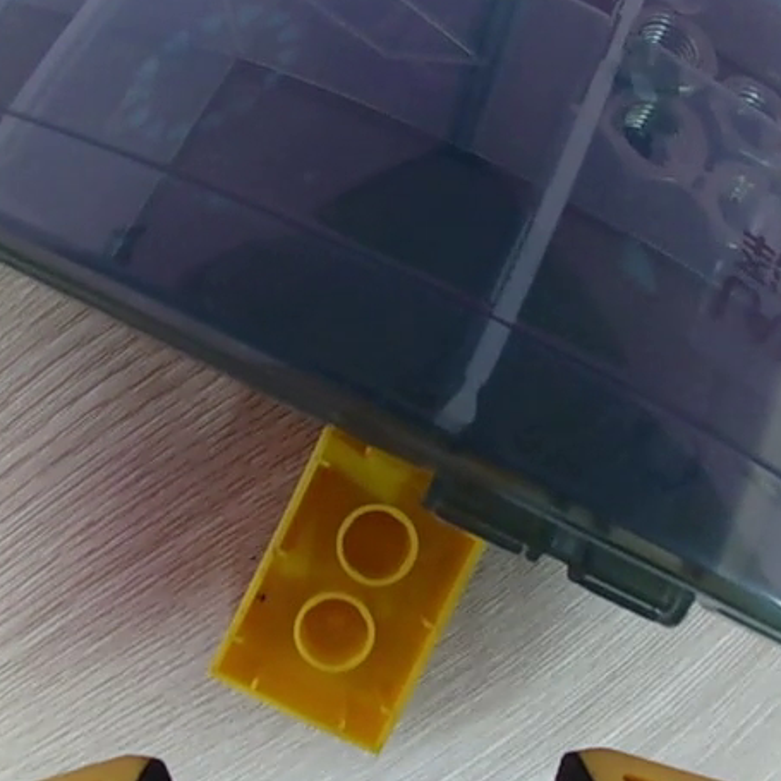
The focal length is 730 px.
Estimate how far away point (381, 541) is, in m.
0.117
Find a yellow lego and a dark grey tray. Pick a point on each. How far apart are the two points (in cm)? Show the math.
Yellow lego: at (349, 613), depth ≈ 11.6 cm
Dark grey tray: at (332, 150), depth ≈ 8.4 cm
Difference in the image plane ≈ 6.4 cm
Depth difference = 11.6 − 8.4 = 3.2 cm
Distance = √(difference in the image plane² + depth difference²) = √(6.4² + 3.2²) = 7.2 cm
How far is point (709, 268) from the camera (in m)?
0.082
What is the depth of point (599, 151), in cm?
8.4
